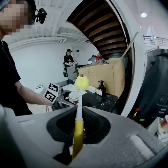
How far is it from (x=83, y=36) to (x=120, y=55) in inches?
83.43

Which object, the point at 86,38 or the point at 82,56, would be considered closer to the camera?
the point at 86,38

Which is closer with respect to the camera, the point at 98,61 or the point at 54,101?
the point at 54,101

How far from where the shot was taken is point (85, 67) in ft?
2.697

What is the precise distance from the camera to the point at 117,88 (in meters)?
0.410

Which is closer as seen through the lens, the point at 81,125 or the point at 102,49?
the point at 81,125

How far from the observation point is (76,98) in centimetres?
24.7

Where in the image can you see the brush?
(78,131)

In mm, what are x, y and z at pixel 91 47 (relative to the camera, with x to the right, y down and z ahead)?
(608, -2685, 3119)

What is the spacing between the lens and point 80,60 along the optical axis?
2.936 meters

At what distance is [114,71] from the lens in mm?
340

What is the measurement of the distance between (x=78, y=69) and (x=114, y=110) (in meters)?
0.636

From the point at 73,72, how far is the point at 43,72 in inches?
74.59

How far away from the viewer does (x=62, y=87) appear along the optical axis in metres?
0.745

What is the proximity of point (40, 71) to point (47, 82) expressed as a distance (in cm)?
62.8

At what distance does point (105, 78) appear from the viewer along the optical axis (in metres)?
0.421

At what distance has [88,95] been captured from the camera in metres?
0.475

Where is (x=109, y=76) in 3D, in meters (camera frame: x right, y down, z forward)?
(0.213, -0.057, 0.385)
